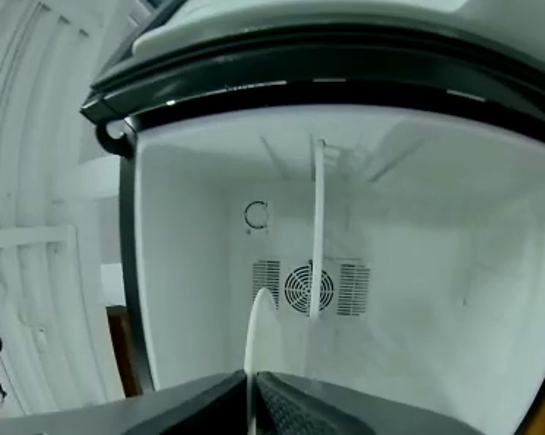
Operator: Give me the depth of pixel column 60, row 245. (Unit: m) Tell me briefly.
Robot: Its depth is about 1.70 meters.
Operator: depth of pixel column 57, row 170
(Unit: m) Tell me briefly.
Robot: Close to 1.83 meters.
Operator: Who's closer to the camera, pixel column 53, row 254 or pixel column 129, row 353? Tell me briefly.
Robot: Going with pixel column 53, row 254.
Operator: Looking at this photo, what's the depth of pixel column 98, row 400 in m? Tell me briefly.
Robot: 1.58 meters from the camera.
Operator: Let me know the depth of pixel column 66, row 156. (Unit: m) Tell me briefly.
Robot: That's 1.85 meters.
